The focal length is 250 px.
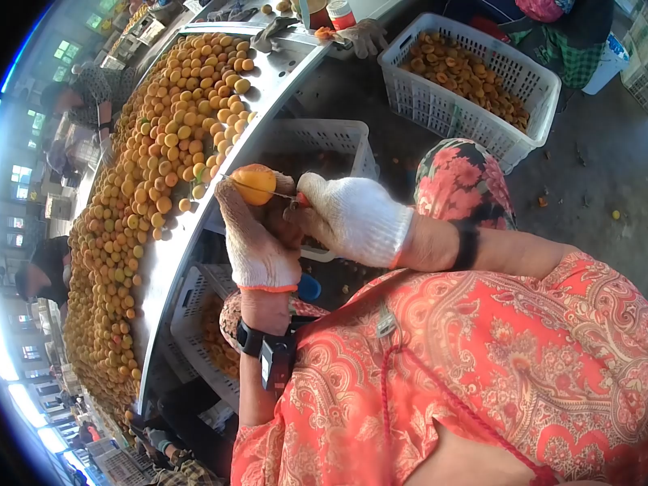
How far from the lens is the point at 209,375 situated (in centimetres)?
74.9

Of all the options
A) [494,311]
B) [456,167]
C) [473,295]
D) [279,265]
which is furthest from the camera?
[456,167]

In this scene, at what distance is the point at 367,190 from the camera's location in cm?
23.4

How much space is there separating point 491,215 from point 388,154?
0.578 m

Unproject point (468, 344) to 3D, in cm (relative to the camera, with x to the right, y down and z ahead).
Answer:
(9.7, 7.1, 13.9)

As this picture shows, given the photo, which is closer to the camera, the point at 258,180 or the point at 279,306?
the point at 258,180

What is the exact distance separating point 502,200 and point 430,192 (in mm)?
110

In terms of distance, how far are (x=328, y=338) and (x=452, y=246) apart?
0.492 ft

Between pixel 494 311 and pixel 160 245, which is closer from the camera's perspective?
pixel 494 311

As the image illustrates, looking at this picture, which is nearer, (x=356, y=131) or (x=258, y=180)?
(x=258, y=180)

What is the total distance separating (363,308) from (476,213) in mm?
202

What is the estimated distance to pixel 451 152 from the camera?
297 mm

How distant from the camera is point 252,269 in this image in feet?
0.758

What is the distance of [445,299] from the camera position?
0.597 ft

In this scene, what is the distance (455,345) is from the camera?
0.151 m

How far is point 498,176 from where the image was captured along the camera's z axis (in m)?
0.280

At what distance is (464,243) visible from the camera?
0.219m

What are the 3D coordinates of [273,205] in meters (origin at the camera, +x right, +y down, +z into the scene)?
(-0.052, -0.039, 0.253)

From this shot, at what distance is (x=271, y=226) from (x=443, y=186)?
23.7cm

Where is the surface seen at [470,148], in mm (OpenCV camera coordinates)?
(204, -135, 287)

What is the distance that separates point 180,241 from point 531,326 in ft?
2.282

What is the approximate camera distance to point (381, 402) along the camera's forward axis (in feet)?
0.505

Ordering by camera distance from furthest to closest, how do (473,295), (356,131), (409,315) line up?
(356,131) → (409,315) → (473,295)
